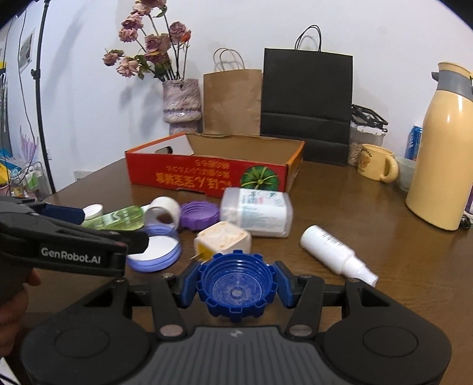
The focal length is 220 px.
How far should the jaws open to grab the blue ridged cap at pixel x=235, y=284 in m? Round it. Just the number.
0.05
Checking: how far is the red cardboard box at pixel x=207, y=165 from the blue ridged cap at pixel x=235, y=284 in m? Round it. Just the number.
0.24
Is the red cardboard box or is the blue ridged cap at pixel x=235, y=284 the farther one from the camera?
red cardboard box
